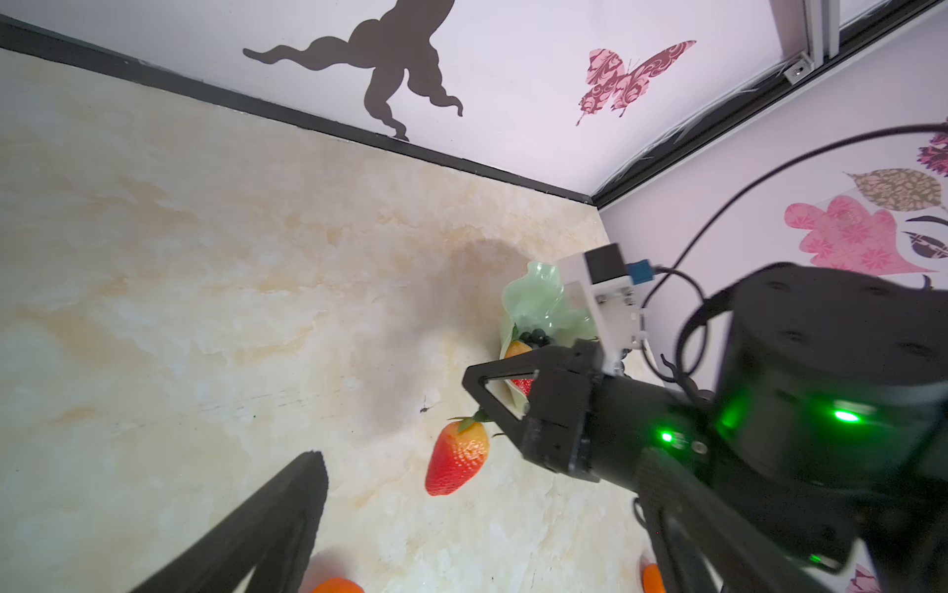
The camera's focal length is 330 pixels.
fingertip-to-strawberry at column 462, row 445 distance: 0.145 m
